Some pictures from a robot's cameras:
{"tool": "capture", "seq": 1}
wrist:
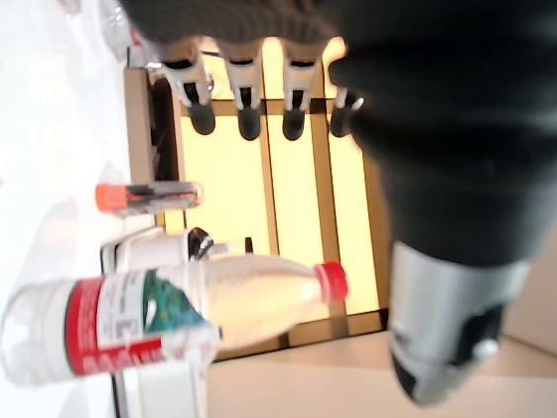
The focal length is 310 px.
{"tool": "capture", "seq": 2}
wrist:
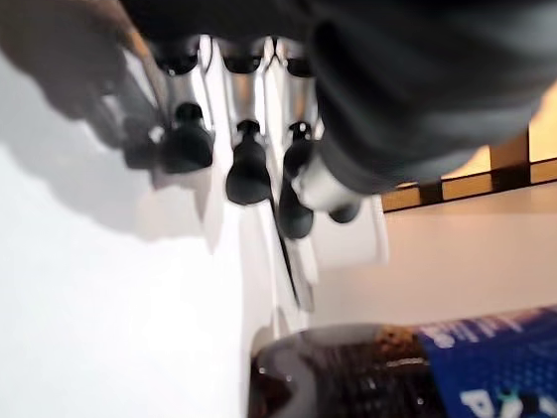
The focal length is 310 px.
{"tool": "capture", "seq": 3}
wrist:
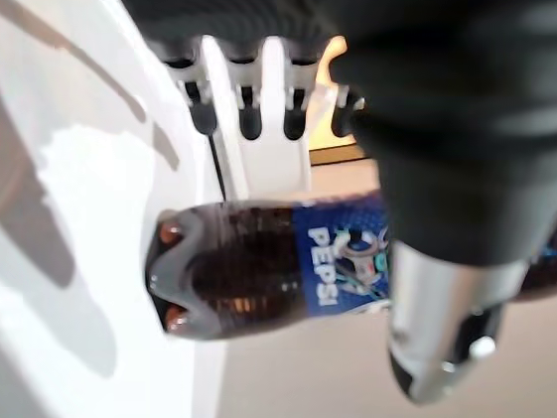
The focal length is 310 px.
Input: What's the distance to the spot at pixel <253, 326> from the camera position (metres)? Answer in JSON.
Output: {"estimate_m": 0.123}
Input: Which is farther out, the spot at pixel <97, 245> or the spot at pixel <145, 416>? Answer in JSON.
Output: {"estimate": "spot at pixel <145, 416>"}
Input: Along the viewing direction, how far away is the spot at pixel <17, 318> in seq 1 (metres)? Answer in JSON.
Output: {"estimate_m": 0.135}
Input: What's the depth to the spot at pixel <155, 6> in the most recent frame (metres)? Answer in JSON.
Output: {"estimate_m": 0.072}
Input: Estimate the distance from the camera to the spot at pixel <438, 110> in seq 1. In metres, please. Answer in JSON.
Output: {"estimate_m": 0.050}
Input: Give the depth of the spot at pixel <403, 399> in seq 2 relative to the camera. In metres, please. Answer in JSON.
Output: {"estimate_m": 0.090}
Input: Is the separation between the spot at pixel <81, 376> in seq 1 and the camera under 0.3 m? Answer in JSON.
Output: {"estimate": true}
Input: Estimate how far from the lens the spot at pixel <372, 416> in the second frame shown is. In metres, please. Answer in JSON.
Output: {"estimate_m": 0.089}
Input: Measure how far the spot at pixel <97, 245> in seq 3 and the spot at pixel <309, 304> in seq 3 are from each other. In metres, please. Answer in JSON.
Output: {"estimate_m": 0.077}
